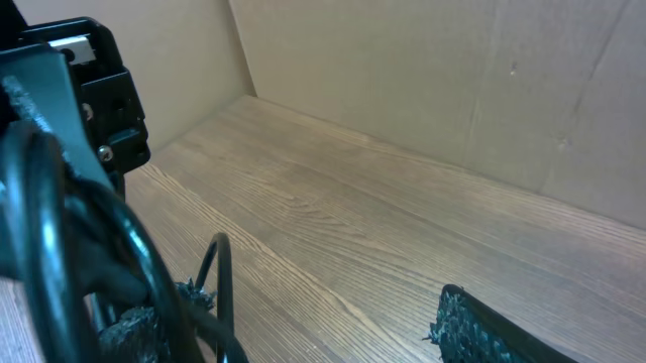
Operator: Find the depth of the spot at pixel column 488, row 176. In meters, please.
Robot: 0.656
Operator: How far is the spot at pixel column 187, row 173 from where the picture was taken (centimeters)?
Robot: 83.0
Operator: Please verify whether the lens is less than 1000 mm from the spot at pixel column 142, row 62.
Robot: Yes.
